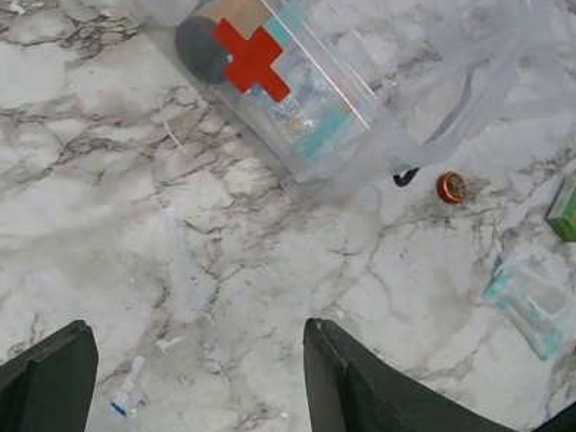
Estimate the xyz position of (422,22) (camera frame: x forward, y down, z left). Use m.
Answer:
(0.520, -0.164, -0.113)

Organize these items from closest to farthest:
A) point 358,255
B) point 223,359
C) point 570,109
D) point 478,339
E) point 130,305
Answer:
point 130,305, point 223,359, point 358,255, point 478,339, point 570,109

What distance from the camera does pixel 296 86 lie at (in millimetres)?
336

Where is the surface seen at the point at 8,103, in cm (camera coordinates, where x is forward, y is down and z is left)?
(32.6, -6.6, 16.3)

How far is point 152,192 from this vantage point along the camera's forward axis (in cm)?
36.1

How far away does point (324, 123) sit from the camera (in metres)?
0.344

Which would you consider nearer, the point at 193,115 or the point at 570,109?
the point at 193,115

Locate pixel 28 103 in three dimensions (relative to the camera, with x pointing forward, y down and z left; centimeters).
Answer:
(33.2, -6.7, 15.3)

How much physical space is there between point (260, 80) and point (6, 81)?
149 millimetres

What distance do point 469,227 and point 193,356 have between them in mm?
265

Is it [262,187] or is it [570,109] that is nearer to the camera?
[262,187]

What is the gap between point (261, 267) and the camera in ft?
1.276

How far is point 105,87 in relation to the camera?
1.180 feet

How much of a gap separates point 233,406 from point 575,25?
531mm

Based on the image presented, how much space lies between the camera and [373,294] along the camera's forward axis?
43.2 cm

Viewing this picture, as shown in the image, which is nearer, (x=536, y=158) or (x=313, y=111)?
(x=313, y=111)

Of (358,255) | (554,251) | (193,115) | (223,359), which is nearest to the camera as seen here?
(223,359)

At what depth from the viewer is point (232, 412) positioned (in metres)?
0.356

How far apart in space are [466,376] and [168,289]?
0.253m

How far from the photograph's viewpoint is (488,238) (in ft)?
1.659

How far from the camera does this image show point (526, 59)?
1.916ft

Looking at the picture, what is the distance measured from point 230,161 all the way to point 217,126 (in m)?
0.026

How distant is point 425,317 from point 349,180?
0.468 ft
